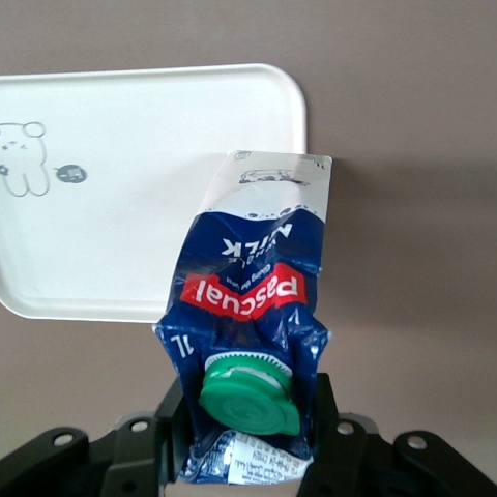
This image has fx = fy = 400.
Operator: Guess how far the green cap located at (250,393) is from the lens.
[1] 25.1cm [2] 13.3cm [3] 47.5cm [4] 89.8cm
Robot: 2
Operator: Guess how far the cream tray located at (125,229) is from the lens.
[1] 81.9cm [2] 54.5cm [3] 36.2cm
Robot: 3
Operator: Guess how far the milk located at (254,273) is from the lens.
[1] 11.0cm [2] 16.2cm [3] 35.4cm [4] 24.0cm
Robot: 2
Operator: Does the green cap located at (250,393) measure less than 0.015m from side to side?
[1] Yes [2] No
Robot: 2
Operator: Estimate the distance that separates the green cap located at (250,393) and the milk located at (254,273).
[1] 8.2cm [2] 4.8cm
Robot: 2
